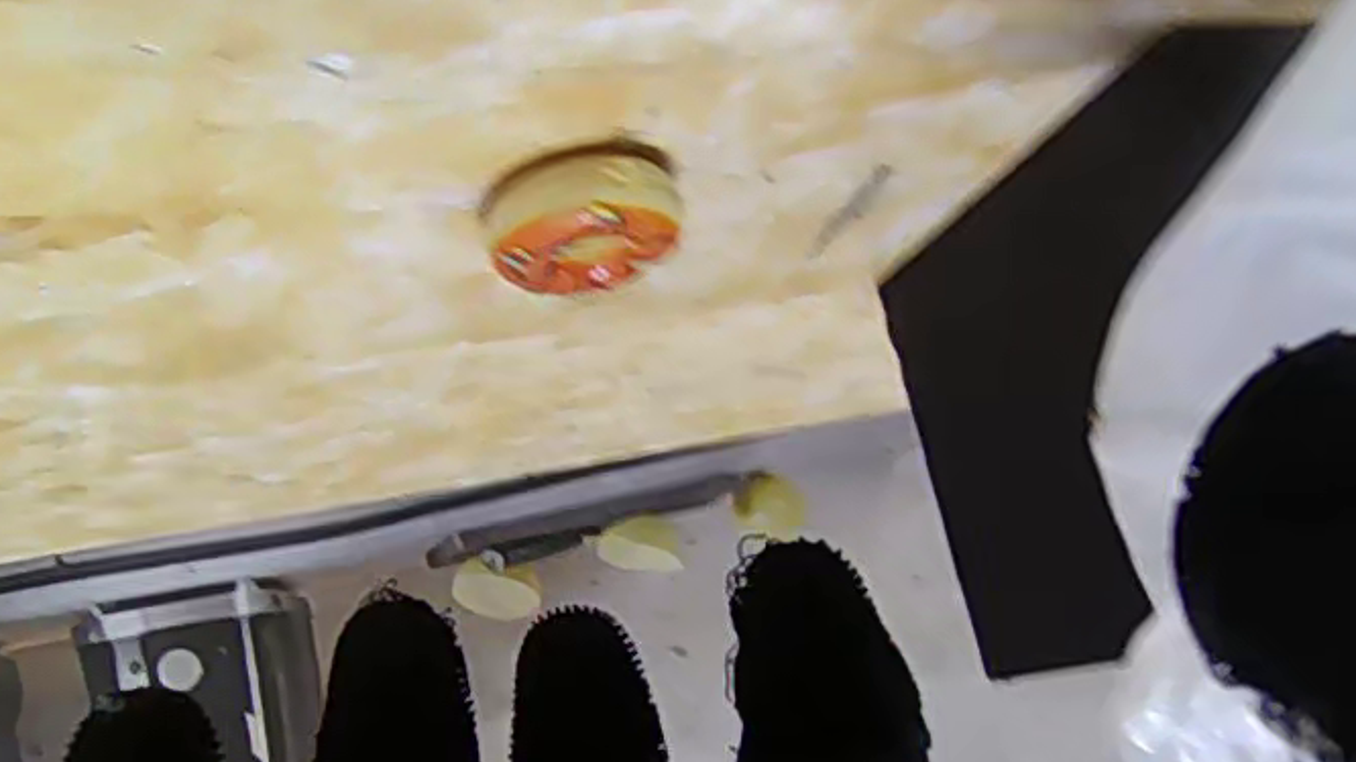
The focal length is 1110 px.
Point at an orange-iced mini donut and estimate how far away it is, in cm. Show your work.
Position in the image: (581, 219)
Endpoints: (485, 245), (681, 196)
Size in pixels = sqrt((681 - 485)**2 + (245 - 196)**2) = 202 px
True size ~ 4.8 cm
Distance from the camera = focal length * true size / size in pixels = 1110 * 4.8 / 202 = 26.4 cm
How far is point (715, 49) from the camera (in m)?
0.23
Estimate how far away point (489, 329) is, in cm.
35.5
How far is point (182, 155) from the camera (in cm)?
21.8
